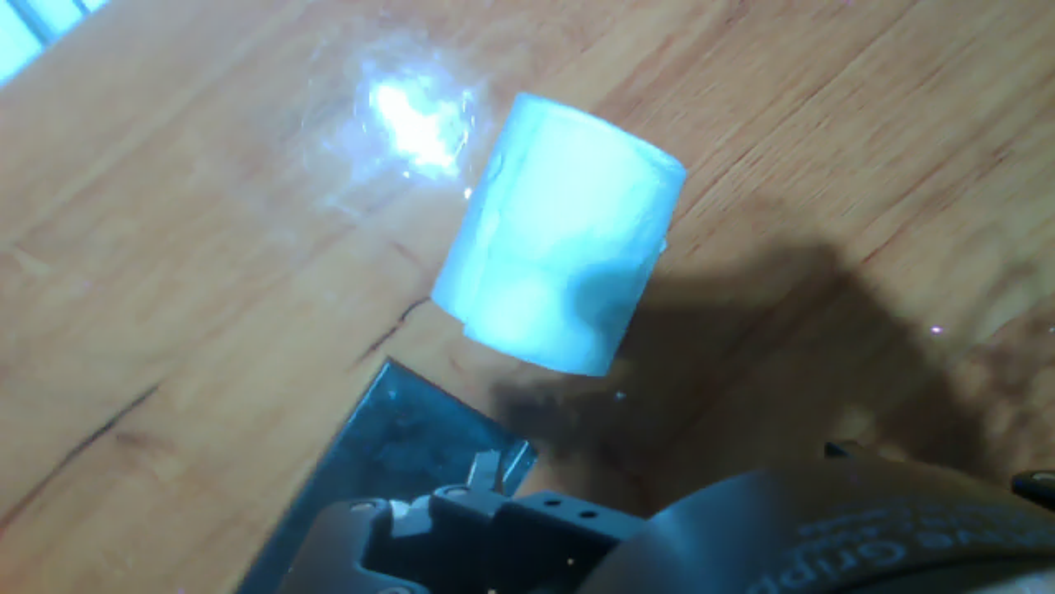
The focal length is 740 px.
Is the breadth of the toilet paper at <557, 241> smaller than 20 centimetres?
Yep

